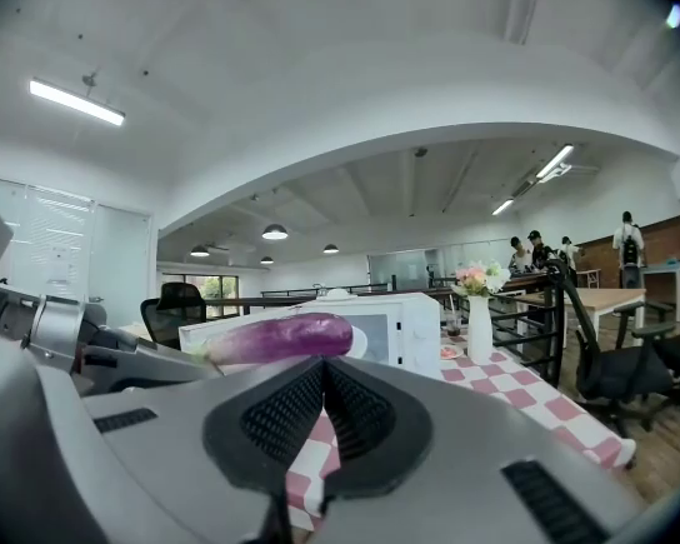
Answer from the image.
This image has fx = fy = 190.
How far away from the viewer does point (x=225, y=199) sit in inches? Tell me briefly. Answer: 74.7 inches from the camera.
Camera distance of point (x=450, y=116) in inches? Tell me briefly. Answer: Somewhere near 43.2 inches.
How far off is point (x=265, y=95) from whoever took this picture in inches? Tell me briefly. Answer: It's roughly 62.5 inches from the lens.
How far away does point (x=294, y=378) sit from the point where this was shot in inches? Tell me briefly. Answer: That's 3.1 inches.
